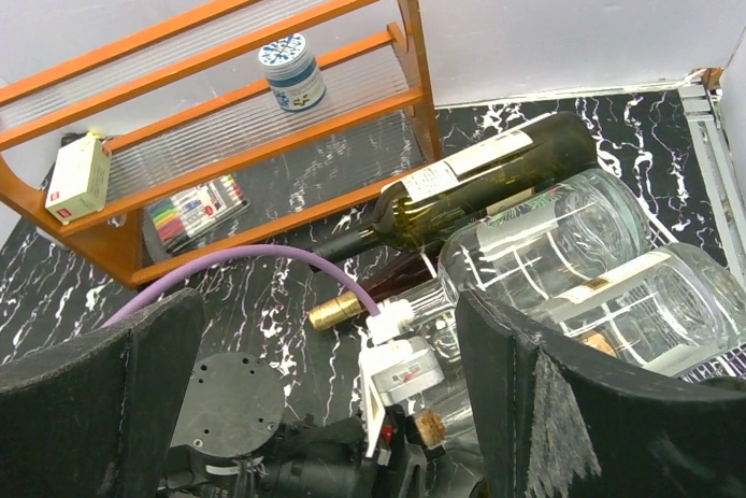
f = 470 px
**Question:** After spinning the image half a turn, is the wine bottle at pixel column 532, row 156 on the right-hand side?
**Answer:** no

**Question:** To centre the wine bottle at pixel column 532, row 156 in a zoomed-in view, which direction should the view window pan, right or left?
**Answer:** right

